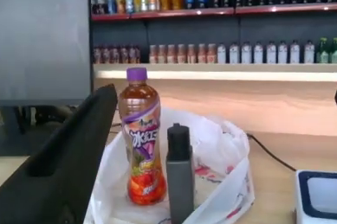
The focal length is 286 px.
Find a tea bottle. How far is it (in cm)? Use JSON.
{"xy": [142, 151], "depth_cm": 42.0}
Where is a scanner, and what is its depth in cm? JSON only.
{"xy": [335, 203], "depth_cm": 33.9}
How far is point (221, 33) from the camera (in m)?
2.049
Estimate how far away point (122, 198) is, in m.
0.460
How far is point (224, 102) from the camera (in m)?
0.741
